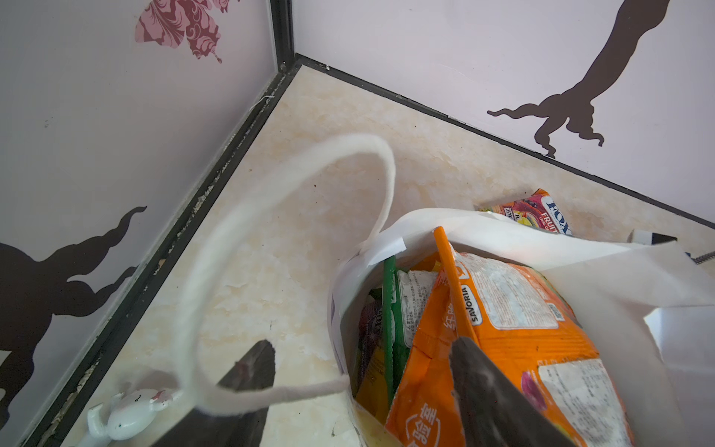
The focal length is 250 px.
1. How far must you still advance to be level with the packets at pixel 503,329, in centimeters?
3.9 cm
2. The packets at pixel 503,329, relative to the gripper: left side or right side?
right
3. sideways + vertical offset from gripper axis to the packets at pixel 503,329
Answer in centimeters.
8.4 cm right / 3.4 cm down
